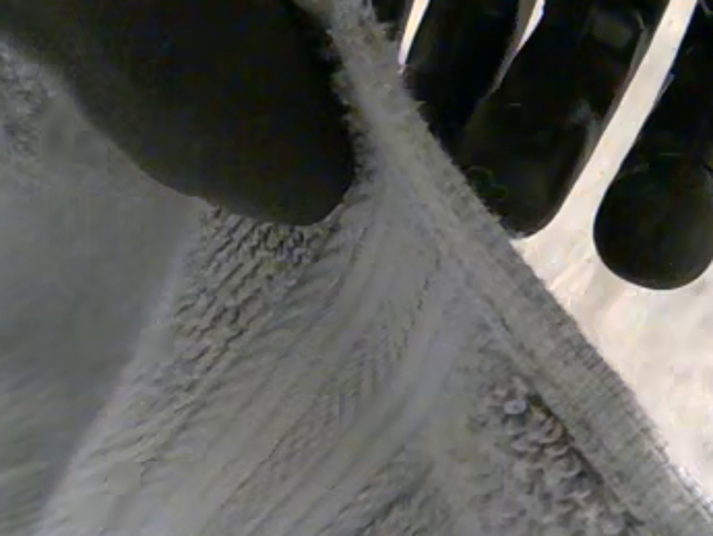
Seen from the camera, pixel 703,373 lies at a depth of 26.3 in.
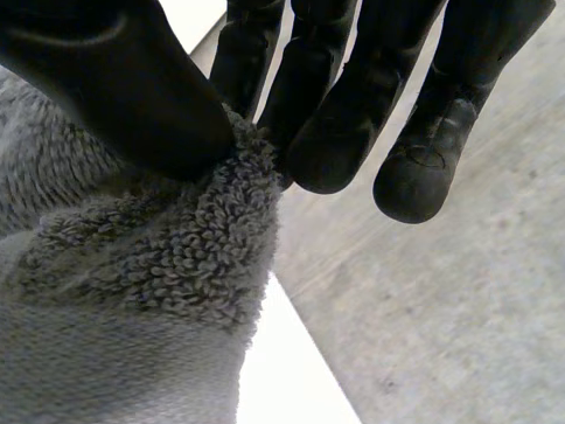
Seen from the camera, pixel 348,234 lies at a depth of 31.0 in.
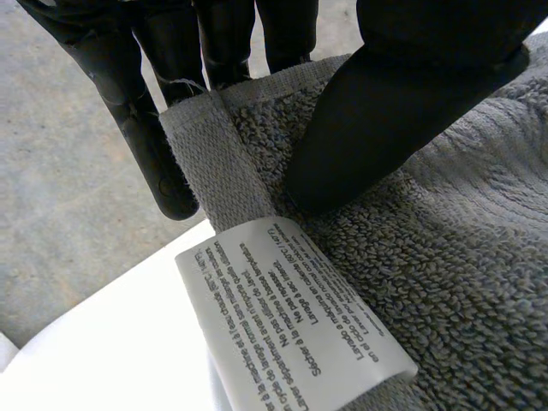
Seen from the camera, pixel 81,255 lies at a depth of 18.5 in.
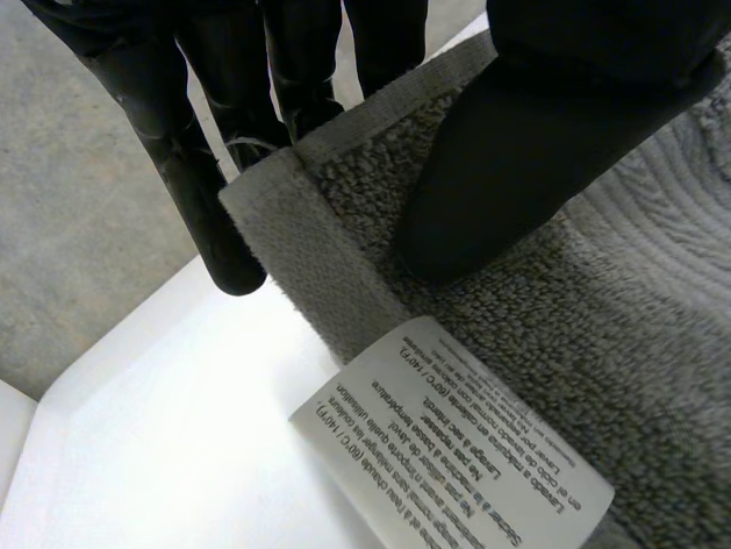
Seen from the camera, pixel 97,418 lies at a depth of 17.1 in.
